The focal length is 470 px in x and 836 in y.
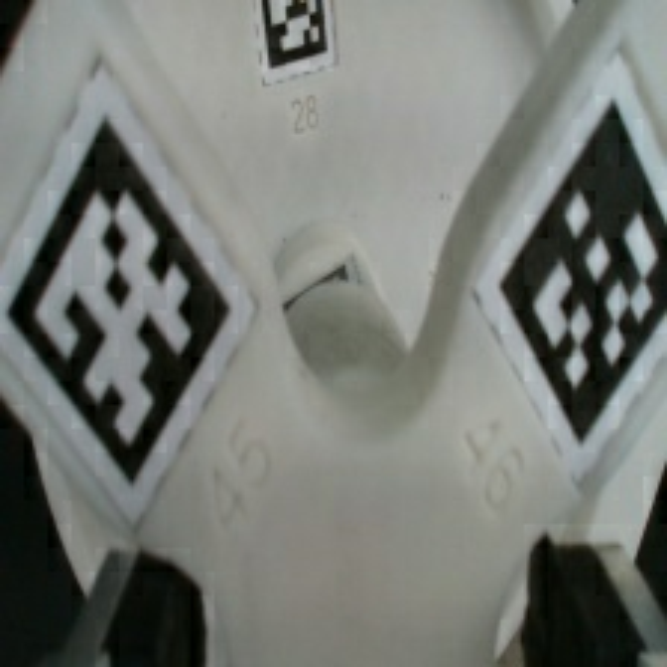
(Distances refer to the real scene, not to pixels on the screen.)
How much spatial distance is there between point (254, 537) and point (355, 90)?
12.3 centimetres

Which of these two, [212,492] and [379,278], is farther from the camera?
[379,278]

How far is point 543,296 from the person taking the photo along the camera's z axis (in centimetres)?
6.1

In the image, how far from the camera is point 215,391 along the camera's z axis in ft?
0.183

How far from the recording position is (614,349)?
65 mm

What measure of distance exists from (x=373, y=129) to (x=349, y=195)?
0.051 ft

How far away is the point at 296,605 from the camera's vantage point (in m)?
0.062

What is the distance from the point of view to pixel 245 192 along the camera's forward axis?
0.548 ft

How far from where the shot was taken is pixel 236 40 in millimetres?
159

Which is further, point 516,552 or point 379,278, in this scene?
point 379,278

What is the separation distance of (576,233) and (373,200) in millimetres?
114

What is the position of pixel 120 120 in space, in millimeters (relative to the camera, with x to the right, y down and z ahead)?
(-23, -12, 50)

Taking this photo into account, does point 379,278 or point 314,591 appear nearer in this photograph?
point 314,591

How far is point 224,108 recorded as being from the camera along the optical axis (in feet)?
0.532

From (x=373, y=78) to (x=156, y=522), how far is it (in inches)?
5.05

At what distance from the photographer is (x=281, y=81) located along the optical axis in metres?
0.163

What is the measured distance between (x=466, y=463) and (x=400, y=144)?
0.120 meters

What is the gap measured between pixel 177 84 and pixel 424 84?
0.280 feet

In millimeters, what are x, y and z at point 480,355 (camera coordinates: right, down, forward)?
(17, 2, 56)

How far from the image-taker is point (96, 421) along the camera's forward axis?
0.183ft

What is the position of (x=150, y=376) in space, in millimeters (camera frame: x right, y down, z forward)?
(-22, 3, 55)
